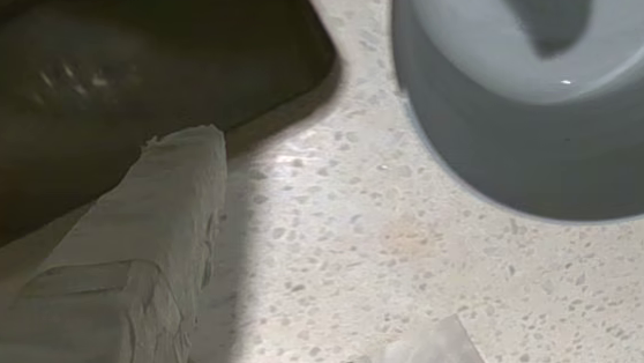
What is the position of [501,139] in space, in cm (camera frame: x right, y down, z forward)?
(5.2, -1.2, 21.0)

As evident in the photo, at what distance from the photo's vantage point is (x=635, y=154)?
8.19 inches

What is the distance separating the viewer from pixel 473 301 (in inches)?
10.58

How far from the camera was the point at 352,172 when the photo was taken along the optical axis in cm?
22.9

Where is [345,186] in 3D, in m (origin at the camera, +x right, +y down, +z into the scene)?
(0.008, 0.002, 0.231)

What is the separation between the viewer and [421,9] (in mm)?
202

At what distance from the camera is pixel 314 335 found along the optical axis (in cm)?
26.7

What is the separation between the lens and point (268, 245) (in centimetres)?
24.0

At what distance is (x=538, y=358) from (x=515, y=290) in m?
0.04

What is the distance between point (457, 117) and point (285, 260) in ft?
0.26

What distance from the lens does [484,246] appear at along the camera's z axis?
254mm

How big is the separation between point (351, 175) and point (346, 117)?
0.80 inches

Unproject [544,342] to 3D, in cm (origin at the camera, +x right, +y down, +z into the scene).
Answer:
(8.9, 6.5, 28.6)

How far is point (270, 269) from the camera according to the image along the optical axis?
0.808 ft

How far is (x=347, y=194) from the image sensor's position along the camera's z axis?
23.3 cm
